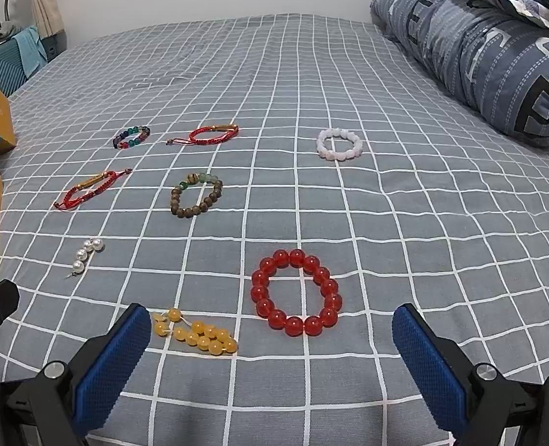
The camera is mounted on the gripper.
Less than 23 in between the lens and pixel x=491, y=230?
a: No
b: Yes
-> b: Yes
What's the depth of pixel x=491, y=264 in this frame?
a: 17.6 in
b: 9.2 in
c: 4.8 in
d: 33.8 in
-> b: 9.2 in
Straight-line distance, pixel x=414, y=143 to pixel x=189, y=67?
a: 12.0 in
b: 5.9 in
c: 24.3 in
-> c: 24.3 in
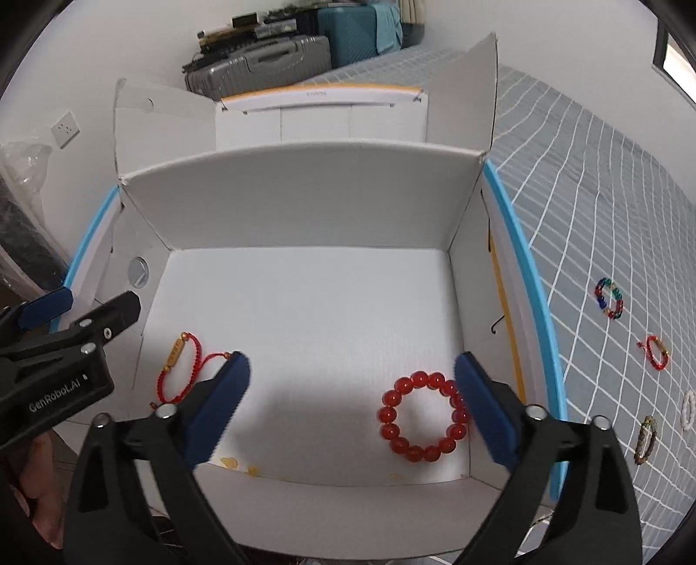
Less than 3 in between the lens and pixel x=409, y=151?
a: No
b: Yes
-> a: No
What's the depth of pixel x=510, y=254 in this frame?
a: 5.5 in
b: 8.1 in
c: 3.7 in
d: 11.9 in
-> a: 5.5 in
Straight-line distance, pixel x=161, y=337 to pixel x=510, y=254?
a: 7.9 in
b: 19.0 in
c: 5.1 in
d: 12.2 in
-> d: 12.2 in
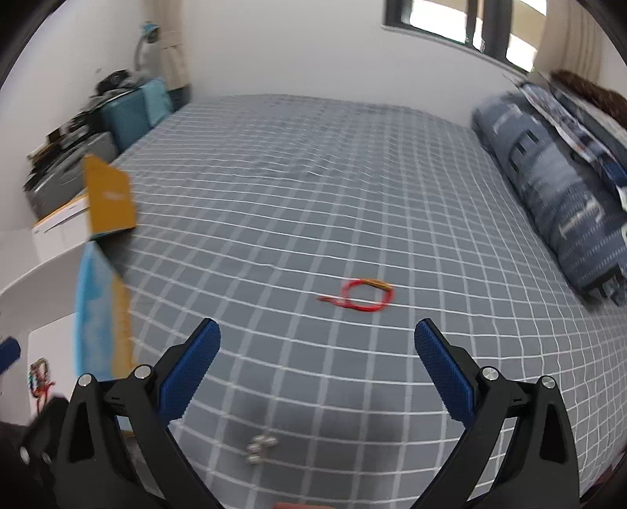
Less than 24 in between the lens and pixel x=386, y=378?
a: No
b: Yes
-> b: Yes
What's the depth of pixel x=158, y=156 in this frame?
a: 54.4 in
b: 17.2 in
c: 25.2 in
d: 37.0 in
-> c: 25.2 in
Straight-line distance, pixel x=187, y=314 to pixel x=390, y=425?
a: 11.2 in
b: 24.4 in
-> a: 11.2 in
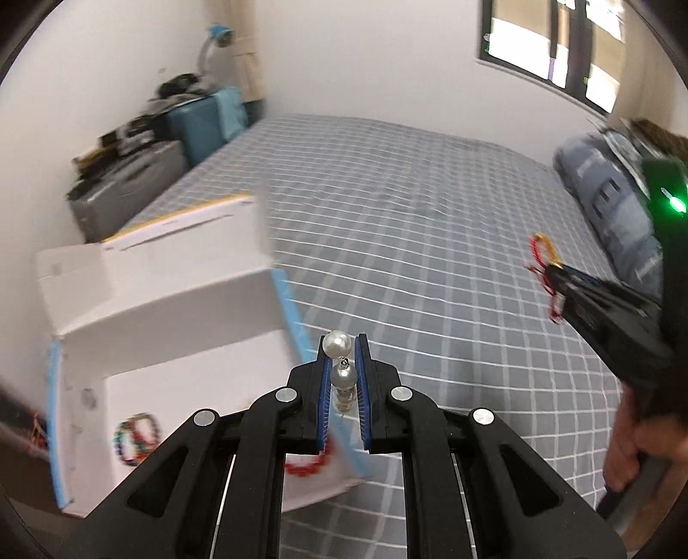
Less than 17 in between the lens and pixel x=495, y=131?
a: No
b: Yes
-> a: No
What's the depth of pixel x=479, y=467 in this frame?
a: 1.9 in
b: 1.1 in
-> a: 1.9 in
Straight-line distance, pixel x=495, y=131 to pixel x=479, y=467?
a: 48.8 in
b: 80.9 in
-> a: 48.8 in
